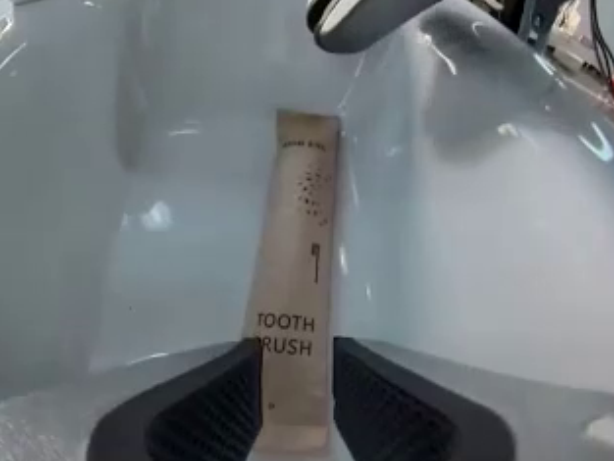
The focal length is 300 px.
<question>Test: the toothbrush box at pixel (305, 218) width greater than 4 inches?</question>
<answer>No</answer>
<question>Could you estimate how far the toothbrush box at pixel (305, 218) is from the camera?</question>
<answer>~7.0 inches</answer>
